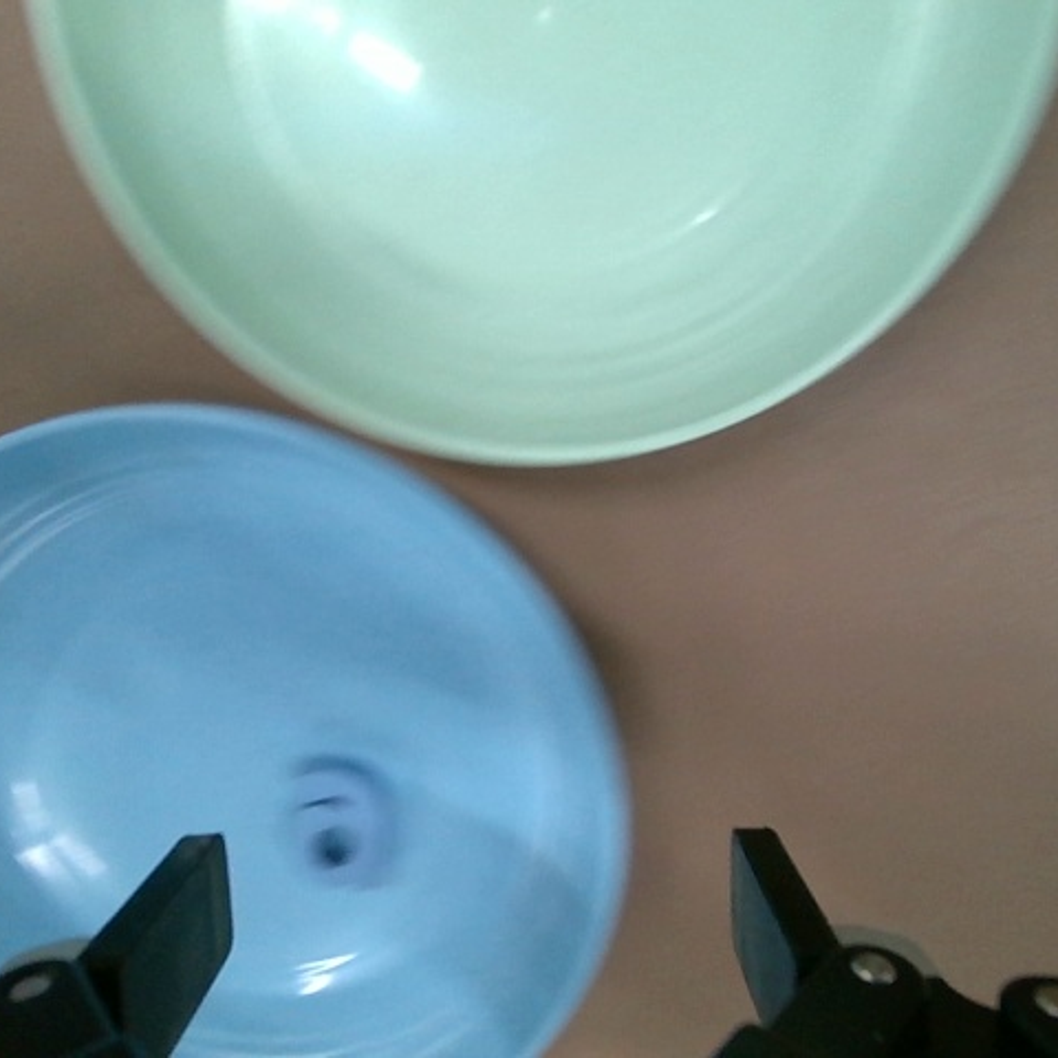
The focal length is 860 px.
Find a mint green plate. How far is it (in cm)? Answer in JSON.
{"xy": [497, 230], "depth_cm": 19.9}
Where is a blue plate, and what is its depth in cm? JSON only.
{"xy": [144, 627], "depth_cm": 22.3}
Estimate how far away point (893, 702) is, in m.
0.219
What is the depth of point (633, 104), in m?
0.192
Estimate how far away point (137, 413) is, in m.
0.193
